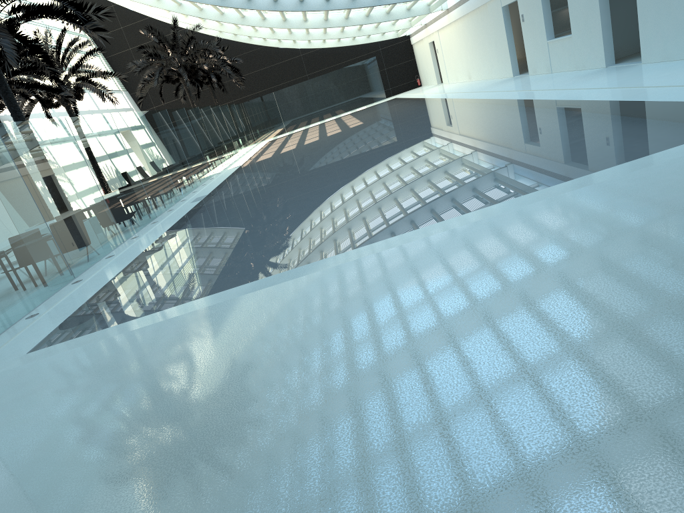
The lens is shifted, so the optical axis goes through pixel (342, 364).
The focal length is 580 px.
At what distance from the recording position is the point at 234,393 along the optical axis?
3739mm

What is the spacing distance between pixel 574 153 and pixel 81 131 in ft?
33.2

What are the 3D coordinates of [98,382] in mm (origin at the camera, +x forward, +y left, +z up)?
(4770, 1994, -144)

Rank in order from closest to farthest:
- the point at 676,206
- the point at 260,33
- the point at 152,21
1. the point at 676,206
2. the point at 260,33
3. the point at 152,21

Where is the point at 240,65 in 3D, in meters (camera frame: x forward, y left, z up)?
(38.84, 6.79, 19.95)

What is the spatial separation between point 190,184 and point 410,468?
19.2 metres

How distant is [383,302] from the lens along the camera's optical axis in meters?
4.37

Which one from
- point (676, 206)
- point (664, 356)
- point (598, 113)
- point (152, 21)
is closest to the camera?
point (664, 356)

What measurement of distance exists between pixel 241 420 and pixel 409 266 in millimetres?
2296

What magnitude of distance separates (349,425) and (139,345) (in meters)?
3.13

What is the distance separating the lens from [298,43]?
124ft

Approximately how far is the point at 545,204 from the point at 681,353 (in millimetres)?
3130

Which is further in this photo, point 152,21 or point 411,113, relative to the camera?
point 152,21

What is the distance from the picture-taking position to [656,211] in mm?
4302

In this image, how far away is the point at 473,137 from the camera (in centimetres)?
1095

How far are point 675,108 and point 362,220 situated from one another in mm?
4361

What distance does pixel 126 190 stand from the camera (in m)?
13.8

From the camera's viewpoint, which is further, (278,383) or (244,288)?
(244,288)

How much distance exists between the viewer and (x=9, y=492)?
3461 mm

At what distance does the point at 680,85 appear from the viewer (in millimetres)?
8739

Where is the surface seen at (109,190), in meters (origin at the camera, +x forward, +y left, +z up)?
(12.82, 5.12, 3.83)

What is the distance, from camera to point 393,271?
4972mm
